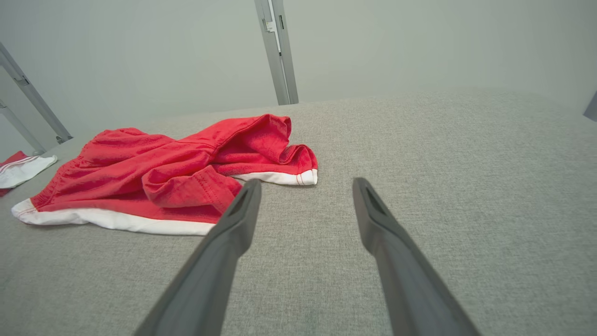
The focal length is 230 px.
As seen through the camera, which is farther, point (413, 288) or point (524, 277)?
point (524, 277)

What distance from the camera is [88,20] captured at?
0.698m

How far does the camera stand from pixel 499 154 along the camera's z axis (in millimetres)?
246

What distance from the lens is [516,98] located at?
355 mm

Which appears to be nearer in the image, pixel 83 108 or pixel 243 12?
pixel 243 12

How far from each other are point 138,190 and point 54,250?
109mm

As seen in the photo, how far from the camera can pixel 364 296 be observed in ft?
0.526

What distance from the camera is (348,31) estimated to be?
65.4 cm

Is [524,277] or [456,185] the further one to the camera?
[456,185]

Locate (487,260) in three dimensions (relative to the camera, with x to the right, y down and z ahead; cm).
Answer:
(13.8, 6.8, 16.4)

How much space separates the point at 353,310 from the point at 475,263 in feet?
0.314

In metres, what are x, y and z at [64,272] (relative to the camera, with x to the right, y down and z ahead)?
(-0.230, 0.104, 0.215)

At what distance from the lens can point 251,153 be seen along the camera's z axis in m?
0.281

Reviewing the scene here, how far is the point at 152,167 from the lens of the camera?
0.792ft

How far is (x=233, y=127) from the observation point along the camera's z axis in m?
0.275

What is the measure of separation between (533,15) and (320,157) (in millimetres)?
777

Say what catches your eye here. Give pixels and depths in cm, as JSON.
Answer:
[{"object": "garment", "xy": [163, 177], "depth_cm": 22.3}]

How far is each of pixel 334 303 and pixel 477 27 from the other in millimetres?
804
